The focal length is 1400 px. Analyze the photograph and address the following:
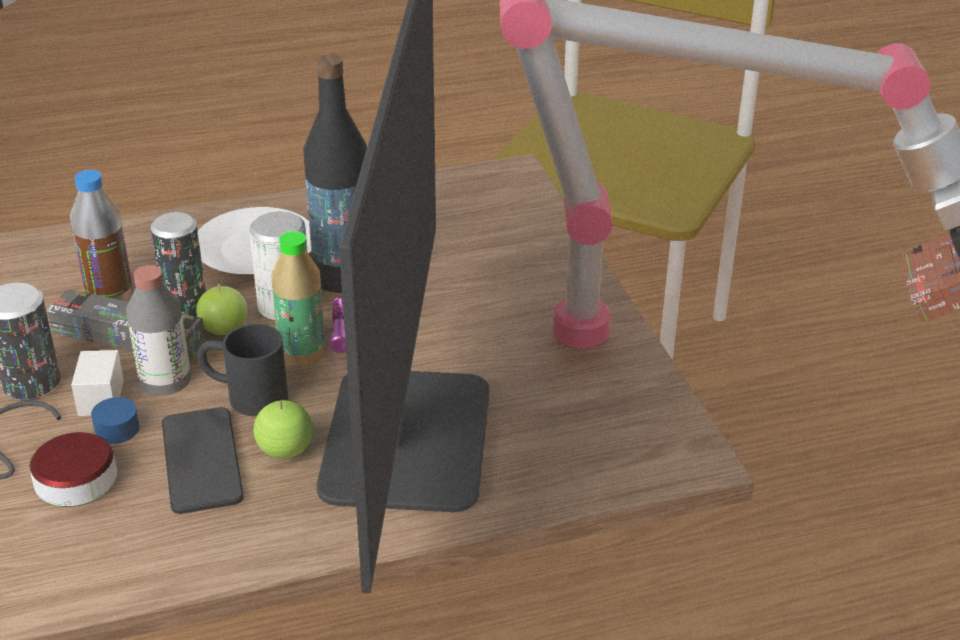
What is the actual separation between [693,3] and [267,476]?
1.583 m

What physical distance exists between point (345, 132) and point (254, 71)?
2490 millimetres

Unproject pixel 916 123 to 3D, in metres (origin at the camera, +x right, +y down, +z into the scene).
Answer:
(0.479, -0.216, 1.534)

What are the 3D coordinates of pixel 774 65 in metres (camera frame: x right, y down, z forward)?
(0.313, -0.270, 1.483)

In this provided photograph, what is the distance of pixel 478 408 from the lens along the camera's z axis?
155.5 cm

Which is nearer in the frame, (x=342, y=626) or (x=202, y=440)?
(x=202, y=440)

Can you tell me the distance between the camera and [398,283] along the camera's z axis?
1335 millimetres

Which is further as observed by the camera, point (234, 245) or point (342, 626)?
point (342, 626)

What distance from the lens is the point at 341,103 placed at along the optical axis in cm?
162.2

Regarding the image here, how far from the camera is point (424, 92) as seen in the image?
4.896 feet

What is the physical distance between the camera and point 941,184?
5.083 feet

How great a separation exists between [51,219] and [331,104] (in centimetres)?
196.8

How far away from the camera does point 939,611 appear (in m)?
2.399

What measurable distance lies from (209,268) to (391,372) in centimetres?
55.7

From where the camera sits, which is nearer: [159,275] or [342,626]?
[159,275]

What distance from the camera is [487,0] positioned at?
14.546ft

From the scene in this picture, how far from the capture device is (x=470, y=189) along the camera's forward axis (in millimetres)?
1950

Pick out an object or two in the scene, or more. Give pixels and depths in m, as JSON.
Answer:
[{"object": "box", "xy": [96, 379], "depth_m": 1.535}, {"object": "can", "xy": [73, 469], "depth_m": 1.435}]
